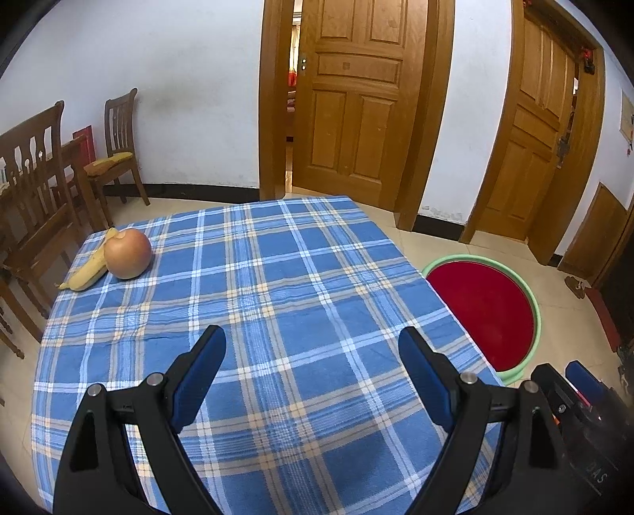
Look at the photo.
Is it more than 0.14 meters from the camera to point (346, 321)? Return a boolean.

true

how far away is point (419, 196) from the camera in this shot

approx. 1.29 meters

how far is it point (516, 223) to point (346, 321)

approx. 2.05 meters

What's the range from the camera to point (452, 297)?

approx. 0.45 meters

Could you estimate how far point (391, 180) is from the camera?

approx. 1.49 meters

Work out how far point (391, 180) is from point (373, 185).

approx. 0.13 meters

